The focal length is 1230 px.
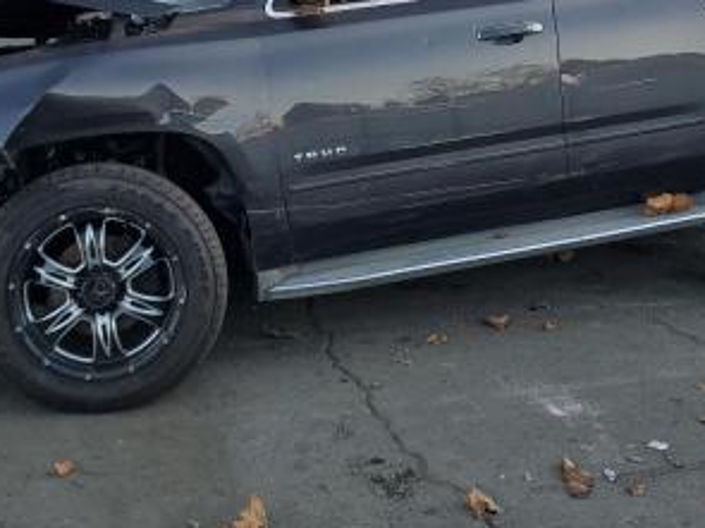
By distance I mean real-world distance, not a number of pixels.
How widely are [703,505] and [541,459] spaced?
1.76ft

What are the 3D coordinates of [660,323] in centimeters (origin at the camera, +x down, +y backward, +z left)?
(25, -530, -132)

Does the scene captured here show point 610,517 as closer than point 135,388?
Yes

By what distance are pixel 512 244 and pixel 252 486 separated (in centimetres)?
160

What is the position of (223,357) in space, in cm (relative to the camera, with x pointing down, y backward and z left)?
(37, -498, 52)

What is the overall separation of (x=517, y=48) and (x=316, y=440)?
1.71 meters

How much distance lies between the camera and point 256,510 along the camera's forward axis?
3668 millimetres

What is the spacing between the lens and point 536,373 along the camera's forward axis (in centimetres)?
475

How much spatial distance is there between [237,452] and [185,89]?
50.1 inches

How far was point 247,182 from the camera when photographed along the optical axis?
447 cm

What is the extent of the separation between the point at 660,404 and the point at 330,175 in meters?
1.45

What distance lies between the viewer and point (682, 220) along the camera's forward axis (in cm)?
523

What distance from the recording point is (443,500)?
12.3 ft

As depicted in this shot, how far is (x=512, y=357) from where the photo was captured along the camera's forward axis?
194 inches

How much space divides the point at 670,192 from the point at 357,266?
4.87ft

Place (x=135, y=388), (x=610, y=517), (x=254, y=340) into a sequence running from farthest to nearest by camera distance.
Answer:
(x=254, y=340) → (x=135, y=388) → (x=610, y=517)

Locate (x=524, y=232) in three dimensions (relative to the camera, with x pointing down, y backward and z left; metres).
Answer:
(-0.13, -4.99, -0.70)

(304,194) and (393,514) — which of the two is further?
(304,194)

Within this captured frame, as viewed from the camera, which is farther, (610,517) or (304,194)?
(304,194)

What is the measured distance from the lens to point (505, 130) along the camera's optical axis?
4777 mm

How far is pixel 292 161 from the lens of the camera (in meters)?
4.49

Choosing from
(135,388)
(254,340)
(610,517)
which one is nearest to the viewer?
(610,517)

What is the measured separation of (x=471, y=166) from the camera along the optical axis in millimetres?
4759
